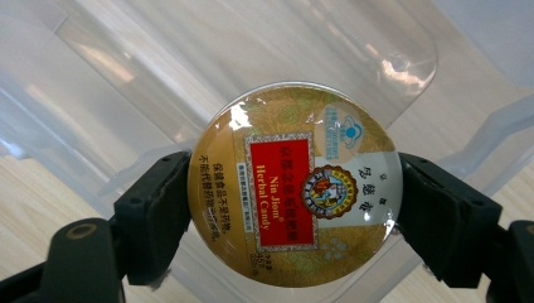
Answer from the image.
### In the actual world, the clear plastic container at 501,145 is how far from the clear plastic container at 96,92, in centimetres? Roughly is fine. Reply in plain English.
Just about 29 centimeters.

